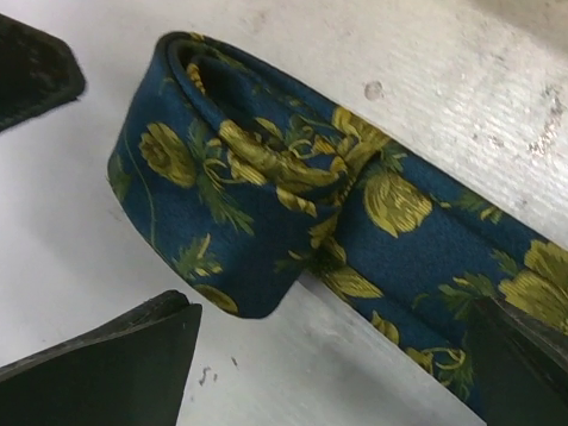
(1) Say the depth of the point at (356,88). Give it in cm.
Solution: Somewhere near 18.9 centimeters.
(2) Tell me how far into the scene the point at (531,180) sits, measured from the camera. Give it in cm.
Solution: Approximately 15.8 centimeters.
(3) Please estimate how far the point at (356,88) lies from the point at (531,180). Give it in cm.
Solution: 7.0 centimeters
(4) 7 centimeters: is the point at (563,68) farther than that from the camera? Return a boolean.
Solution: True
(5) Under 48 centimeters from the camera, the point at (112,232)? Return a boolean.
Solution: True
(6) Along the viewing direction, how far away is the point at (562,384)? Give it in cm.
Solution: Depth: 8.3 centimeters.
